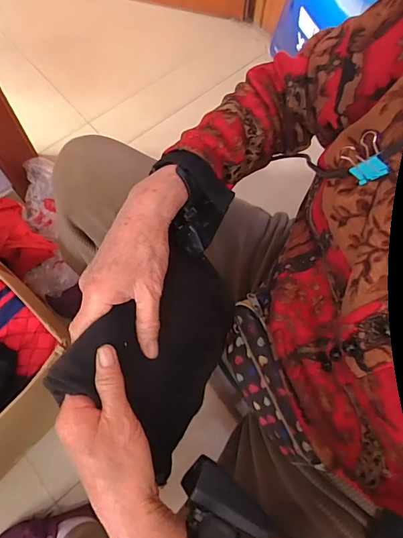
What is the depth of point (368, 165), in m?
0.268
